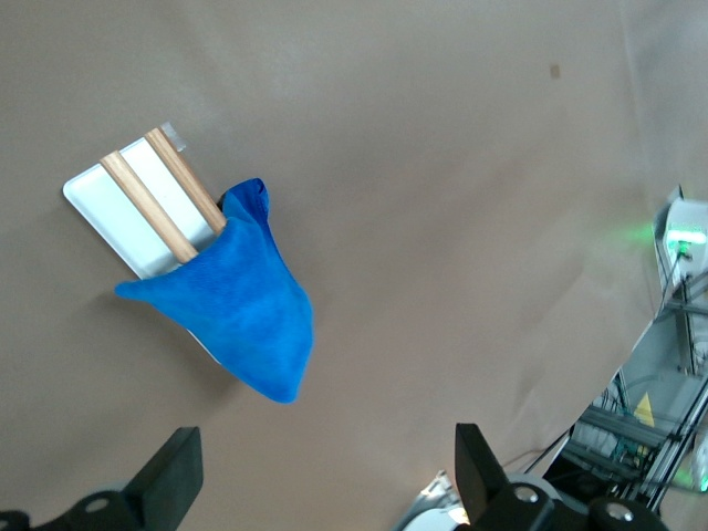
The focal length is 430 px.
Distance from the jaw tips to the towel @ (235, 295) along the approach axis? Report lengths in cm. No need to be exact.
18 centimeters

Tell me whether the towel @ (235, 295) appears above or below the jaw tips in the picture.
Above

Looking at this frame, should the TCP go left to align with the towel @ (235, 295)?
Yes

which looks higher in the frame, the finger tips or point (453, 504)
The finger tips

